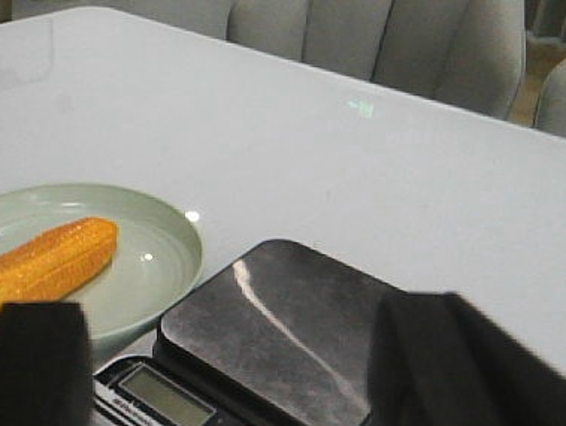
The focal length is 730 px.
<question>Between the point at (254, 44) and the point at (115, 30), how far is it?
[a] 12.0 centimeters
[b] 26.0 centimeters</question>
<answer>[b] 26.0 centimeters</answer>
<question>What's nearer the camera in this picture, the point at (347, 411) or the point at (392, 38)?
[a] the point at (347, 411)
[b] the point at (392, 38)</question>
<answer>[a] the point at (347, 411)</answer>
<question>Is the point at (36, 263) located more distant from the camera compared to the point at (269, 96)?
[a] Yes
[b] No</question>
<answer>[b] No</answer>
<question>Determine whether the point at (168, 298) is positioned at a distance of less than 20 centimeters from the camera.
[a] No
[b] Yes</question>
<answer>[a] No</answer>
<question>Estimate how far from the lens the point at (254, 44) is.
[a] 67.6 centimeters
[b] 123.0 centimeters
[c] 223.6 centimeters
[d] 37.2 centimeters</question>
<answer>[b] 123.0 centimeters</answer>
<question>In this image, is the point at (115, 30) over 85 centimeters away from the camera?
[a] Yes
[b] No</question>
<answer>[a] Yes</answer>
